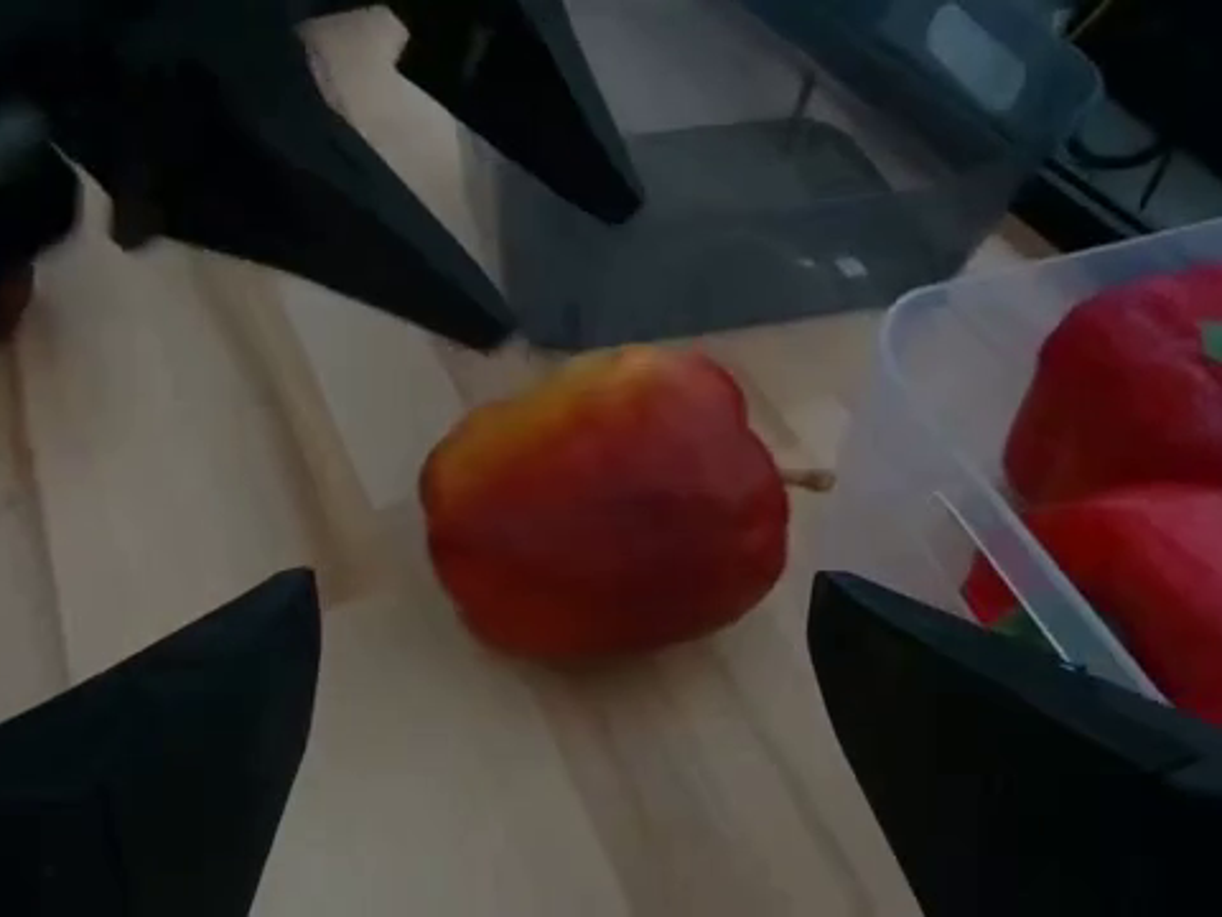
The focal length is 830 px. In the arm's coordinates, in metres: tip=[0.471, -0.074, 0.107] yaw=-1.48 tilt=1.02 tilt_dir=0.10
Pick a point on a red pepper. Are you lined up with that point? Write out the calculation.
Red pepper: at (1177, 556)
Going straight down, the gripper lands at: (551, 831)
Error right in the image ≈ 0.120 m
Error up in the image ≈ 0.030 m
Image right, in the arm's axes = (cos(yaw), sin(yaw)) = (cos(-1.48), sin(-1.48)) = (0.091, -0.996)
Image up, in the arm's axes = (-sin(yaw), cos(yaw)) = (0.996, 0.091)
Move = error right · image right + error up · image up = 0.120 · (0.091, -0.996) + 0.030 · (0.996, 0.091) = (0.041, -0.117) m
Target = tip + move = (0.471, -0.074) + (0.041, -0.117) = (0.512, -0.191) m
Length of the move = √(0.041² + (-0.117)²) = 0.124 m
Lined up (within 0.02 m)? 0.124 ≥ 0.02, so no
